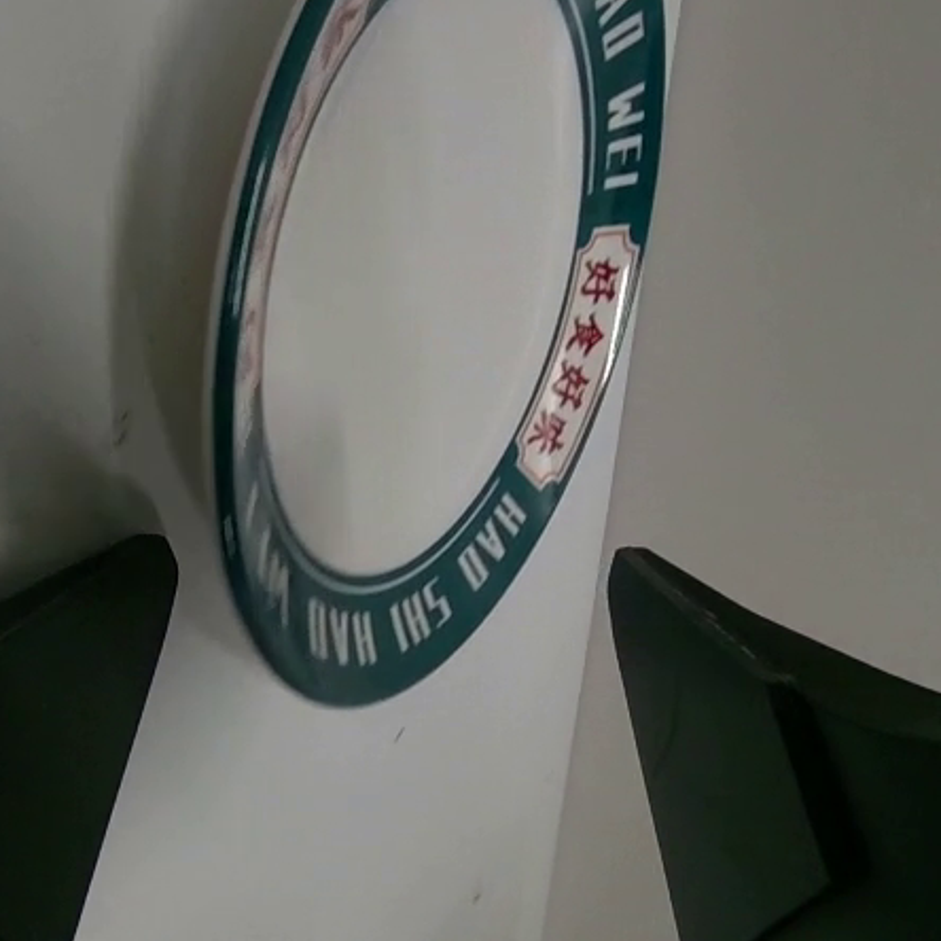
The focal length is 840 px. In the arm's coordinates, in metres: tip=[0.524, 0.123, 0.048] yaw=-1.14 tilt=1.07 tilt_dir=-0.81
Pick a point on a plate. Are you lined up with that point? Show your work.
Plate: pixel (441, 210)
Where the gripper would land if it went straight down: (277, 514)
Error right in the image ≈ 0.077 m
Error up in the image ≈ 0.037 m
Image right, in the arm's axes = (cos(yaw), sin(yaw)) = (cos(-1.14), sin(-1.14)) = (0.418, -0.909)
Image up, in the arm's axes = (-sin(yaw), cos(yaw)) = (0.909, 0.418)
Move = error right × image right + error up × image up = 0.077 × (0.418, -0.909) + 0.037 × (0.909, 0.418) = (0.066, -0.055) m
New position = tip + move = (0.524, 0.123) + (0.066, -0.055) = (0.590, 0.068) m
Distance to move = √(0.066² + (-0.055)²) = 0.086 m
Lined up (within 0.02 m)? 0.086 ≥ 0.02, so no
